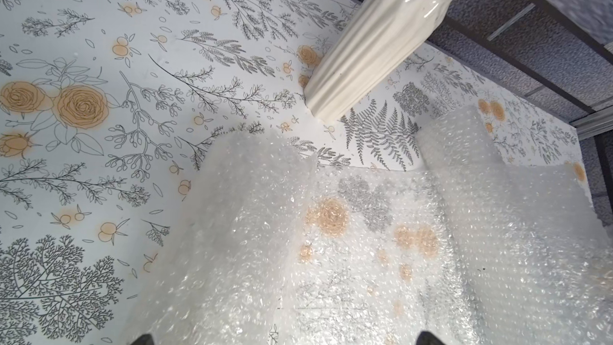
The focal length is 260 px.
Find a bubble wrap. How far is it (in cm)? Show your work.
Location: (209, 293)
Endpoints: (155, 267), (276, 301)
Size in pixels = sqrt((276 - 155)^2 + (301 - 267)^2) = 126 px
Real size ≈ 8.6 cm
Distance from the camera = focal length * real size / size in pixels = 260 * 8.6 / 126 = 17.7 cm
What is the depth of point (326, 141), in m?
0.325
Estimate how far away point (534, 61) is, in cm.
50.7
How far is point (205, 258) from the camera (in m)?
0.173
